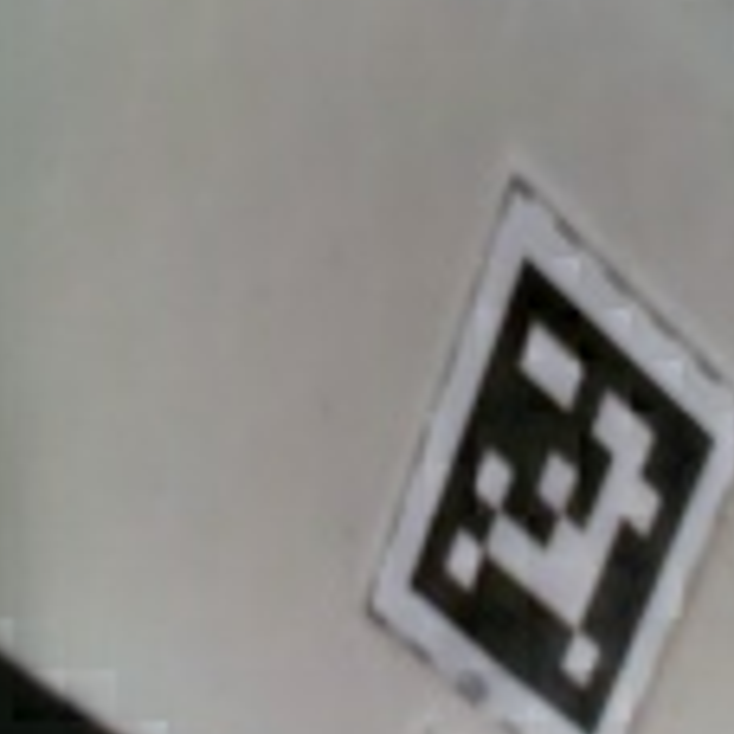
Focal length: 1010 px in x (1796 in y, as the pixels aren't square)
the point at [428, 183] distance to camera: 80 mm
the point at [22, 3]–the point at [28, 273] distance: 12 mm
estimated depth of the point at [22, 3]: 78 mm
depth of the point at [447, 215]: 81 mm
camera-to-point at [569, 569] distance: 88 mm
the point at [486, 286] camera distance: 82 mm
the point at [486, 286] to the point at [428, 183] straight line: 7 mm
camera-to-point at [28, 273] distance: 82 mm
